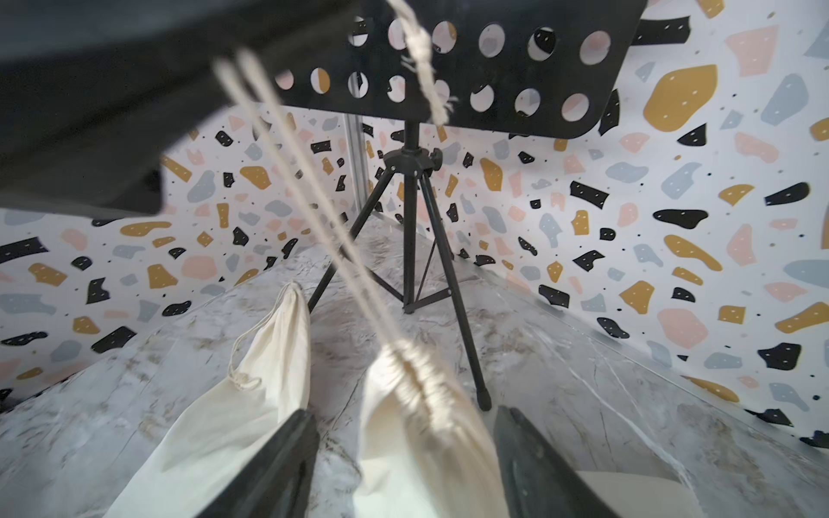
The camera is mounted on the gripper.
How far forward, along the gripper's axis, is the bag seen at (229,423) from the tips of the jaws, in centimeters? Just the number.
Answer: 15.3
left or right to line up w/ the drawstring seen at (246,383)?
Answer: left
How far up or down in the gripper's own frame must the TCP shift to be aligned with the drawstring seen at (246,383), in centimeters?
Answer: down: 22.9
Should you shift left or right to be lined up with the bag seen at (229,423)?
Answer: left
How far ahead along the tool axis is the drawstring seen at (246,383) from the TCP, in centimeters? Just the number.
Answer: 21.4
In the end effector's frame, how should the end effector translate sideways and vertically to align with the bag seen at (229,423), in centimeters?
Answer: left: 20.6, down: 21.8
